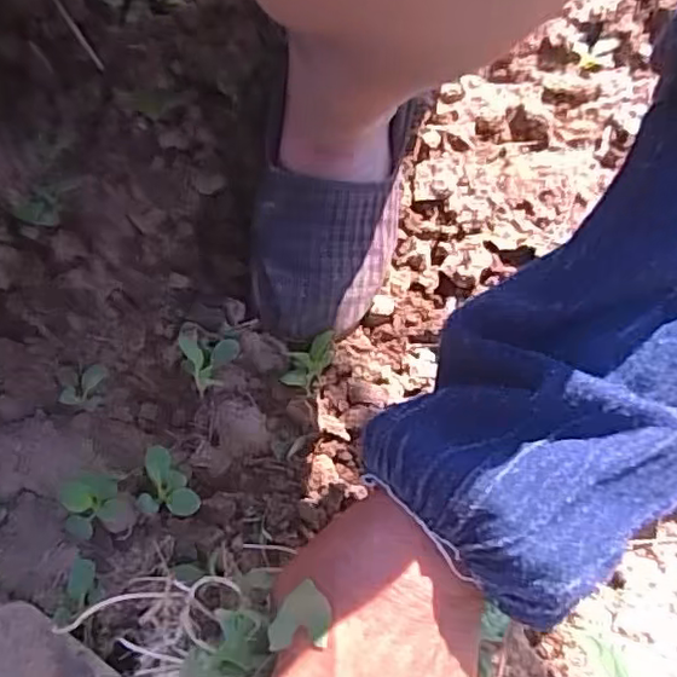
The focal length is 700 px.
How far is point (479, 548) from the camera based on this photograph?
0.23 metres

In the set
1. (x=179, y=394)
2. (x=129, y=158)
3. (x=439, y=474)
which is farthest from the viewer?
(x=129, y=158)

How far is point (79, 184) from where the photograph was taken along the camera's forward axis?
1.598 feet

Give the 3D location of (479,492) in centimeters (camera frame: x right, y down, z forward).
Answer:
(4.3, 4.9, 22.7)

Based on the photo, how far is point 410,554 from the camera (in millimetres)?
244

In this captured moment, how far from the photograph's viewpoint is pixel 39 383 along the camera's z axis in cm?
44.3

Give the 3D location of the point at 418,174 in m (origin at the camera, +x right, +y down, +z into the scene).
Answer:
(0.052, -0.111, 0.514)

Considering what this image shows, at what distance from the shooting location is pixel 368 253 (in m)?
0.48

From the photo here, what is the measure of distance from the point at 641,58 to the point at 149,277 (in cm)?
38.6

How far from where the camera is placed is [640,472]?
9.47 inches

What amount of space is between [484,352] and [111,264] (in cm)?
30.5

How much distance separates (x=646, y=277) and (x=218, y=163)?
32.2 cm

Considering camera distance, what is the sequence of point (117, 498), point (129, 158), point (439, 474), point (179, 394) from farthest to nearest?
point (129, 158) → point (179, 394) → point (117, 498) → point (439, 474)

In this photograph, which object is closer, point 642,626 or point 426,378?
point 642,626

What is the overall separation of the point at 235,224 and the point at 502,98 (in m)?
0.21

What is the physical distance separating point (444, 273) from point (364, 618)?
301 mm

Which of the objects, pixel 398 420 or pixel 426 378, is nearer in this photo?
pixel 398 420

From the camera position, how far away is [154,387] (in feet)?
1.48

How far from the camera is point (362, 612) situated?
24.1 cm

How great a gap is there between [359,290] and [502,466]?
257 mm

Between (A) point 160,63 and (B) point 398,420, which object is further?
(A) point 160,63

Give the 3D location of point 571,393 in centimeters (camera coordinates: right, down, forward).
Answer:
(7.1, 1.8, 23.3)

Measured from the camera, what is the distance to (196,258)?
47.1 cm
